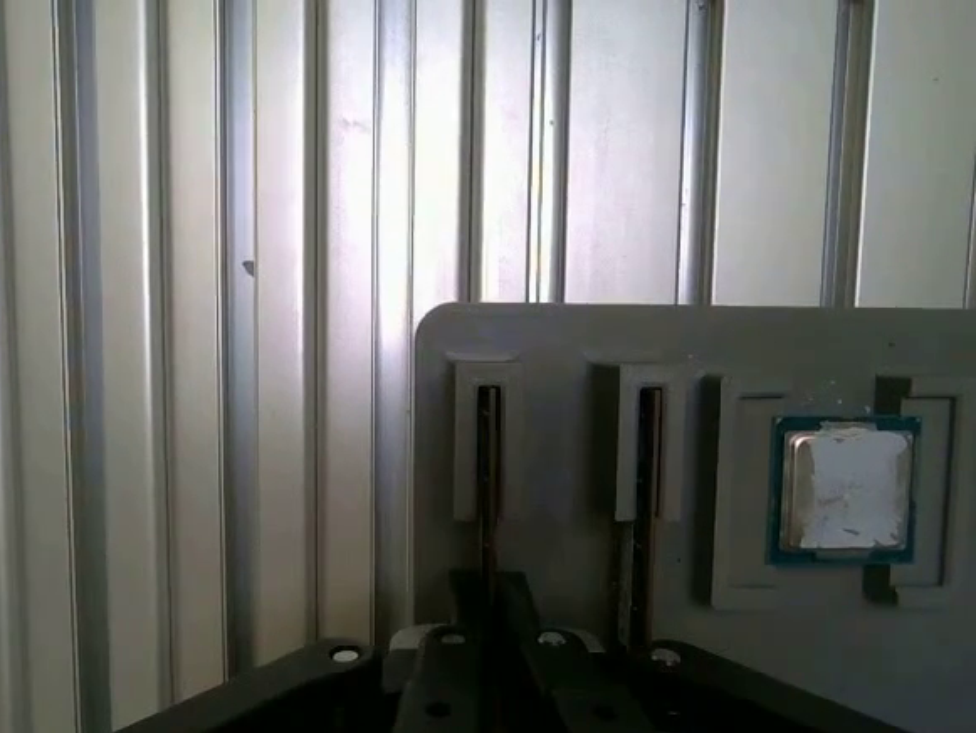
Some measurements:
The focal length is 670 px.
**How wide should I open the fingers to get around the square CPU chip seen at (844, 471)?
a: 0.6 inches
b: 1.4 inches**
b: 1.4 inches

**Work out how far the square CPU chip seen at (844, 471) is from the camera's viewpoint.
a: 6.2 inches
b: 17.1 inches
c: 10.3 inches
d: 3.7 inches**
a: 6.2 inches

